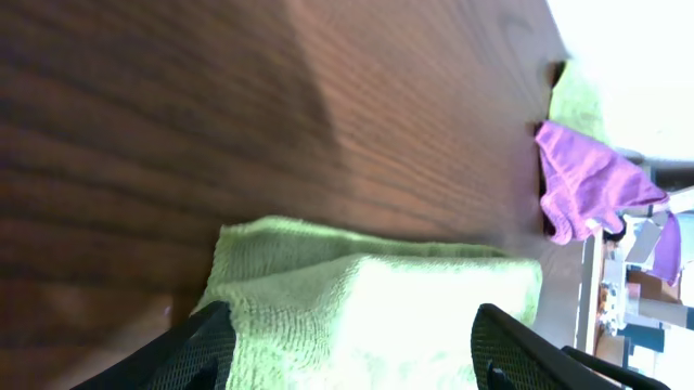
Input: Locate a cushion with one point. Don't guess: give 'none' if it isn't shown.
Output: none
Input: Determine the distance from the surface at <97, 346> to the surface at <252, 252>. Report lengths in centimetres. Answer in a sentence.
Output: I get 4.9 centimetres.
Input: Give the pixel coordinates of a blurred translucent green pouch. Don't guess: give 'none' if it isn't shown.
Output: none
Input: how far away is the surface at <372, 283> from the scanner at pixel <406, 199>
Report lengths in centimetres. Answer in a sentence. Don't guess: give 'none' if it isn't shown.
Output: none
Input: What's the distance from my viewpoint to the cloth at pixel <369, 309>, in centimetres? Tell me briefly. Don't guess: give 'none' if it isn't shown.
Output: Estimated at 15.2 centimetres.
